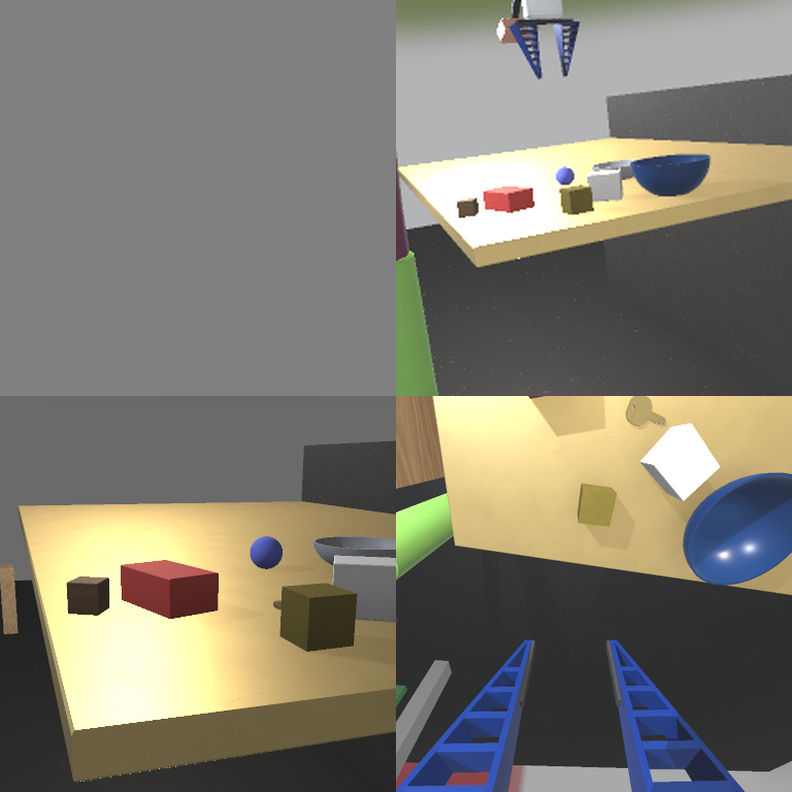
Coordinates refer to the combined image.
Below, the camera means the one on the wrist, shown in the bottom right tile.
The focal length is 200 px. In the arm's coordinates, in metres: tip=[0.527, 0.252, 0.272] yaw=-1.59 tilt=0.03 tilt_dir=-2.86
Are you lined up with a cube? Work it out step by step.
Cube: at (595, 505)
Going straight down, the gripper lands at: (569, 519)
Error right in the picture ≈ 0.031 m
Error up in the picture ≈ 0.032 m
Picture right, in the arm's axes = (cos(yaw), sin(yaw)) = (cos(-1.59), sin(-1.59)) = (-0.019, -1.000)
Picture up, in the arm's axes = (-sin(yaw), cos(yaw)) = (1.000, -0.019)
Move = error right × picture right + error up × picture up = 0.031 × (-0.019, -1.000) + 0.032 × (1.000, -0.019) = (0.031, -0.032) m
New position = tip + move = (0.527, 0.252) + (0.031, -0.032) = (0.558, 0.220) m
Length of the move = √(0.031² + (-0.032)²) = 0.045 m
Lined up (within 0.02 m)? 0.045 ≥ 0.02, so no
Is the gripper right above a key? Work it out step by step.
Key: at (642, 411)
Going straight down, the gripper lands at: (569, 519)
Error right in the picture ≈ 0.083 m
Error up in the picture ≈ 0.127 m
Picture right, in the arm's axes = (cos(yaw), sin(yaw)) = (cos(-1.59), sin(-1.59)) = (-0.019, -1.000)
Picture up, in the arm's axes = (-sin(yaw), cos(yaw)) = (1.000, -0.019)
Move = error right × picture right + error up × picture up = 0.083 × (-0.019, -1.000) + 0.127 × (1.000, -0.019) = (0.125, -0.085) m
New position = tip + move = (0.527, 0.252) + (0.125, -0.085) = (0.652, 0.167) m
Length of the move = √(0.125² + (-0.085)²) = 0.151 m
Lined up (within 0.02 m)? 0.151 ≥ 0.02, so no
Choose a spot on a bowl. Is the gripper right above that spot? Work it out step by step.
Bowl: at (748, 527)
Going straight down, the gripper lands at: (569, 519)
Error right in the picture ≈ 0.266 m
Error up in the picture ≈ -0.005 m
Picture right, in the arm's axes = (cos(yaw), sin(yaw)) = (cos(-1.59), sin(-1.59)) = (-0.019, -1.000)
Picture up, in the arm's axes = (-sin(yaw), cos(yaw)) = (1.000, -0.019)
Move = error right × picture right + error up × picture up = 0.266 × (-0.019, -1.000) + (-0.005) × (1.000, -0.019) = (-0.010, -0.266) m
New position = tip + move = (0.527, 0.252) + (-0.010, -0.266) = (0.517, -0.014) m
Length of the move = √((-0.010)² + (-0.266)²) = 0.266 m
Lined up (within 0.02 m)? 0.266 ≥ 0.02, so no
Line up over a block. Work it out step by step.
Block: at (680, 461)
Going straight down, the gripper lands at: (569, 519)
Error right in the picture ≈ 0.118 m
Error up in the picture ≈ 0.079 m
Picture right, in the arm's axes = (cos(yaw), sin(yaw)) = (cos(-1.59), sin(-1.59)) = (-0.019, -1.000)
Picture up, in the arm's axes = (-sin(yaw), cos(yaw)) = (1.000, -0.019)
Move = error right × picture right + error up × picture up = 0.118 × (-0.019, -1.000) + 0.079 × (1.000, -0.019) = (0.077, -0.120) m
New position = tip + move = (0.527, 0.252) + (0.077, -0.120) = (0.604, 0.132) m
Length of the move = √(0.077² + (-0.120)²) = 0.143 m
Lined up already (within 0.02 m)? 0.143 ≥ 0.02, so no
